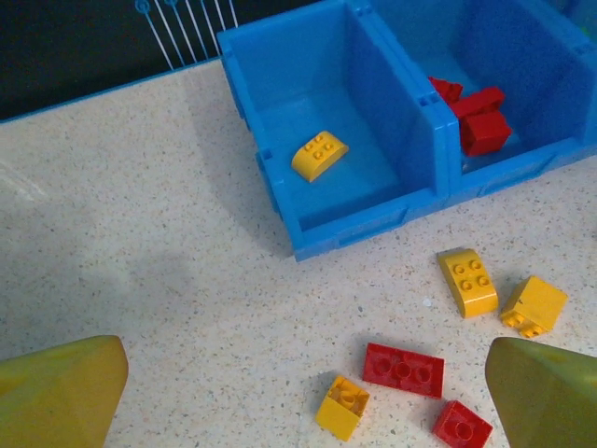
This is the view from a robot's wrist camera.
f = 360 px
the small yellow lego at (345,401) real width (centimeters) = 3.0
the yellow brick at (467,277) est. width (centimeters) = 3.5
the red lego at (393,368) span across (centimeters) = 3.1
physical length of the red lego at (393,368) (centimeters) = 6.5
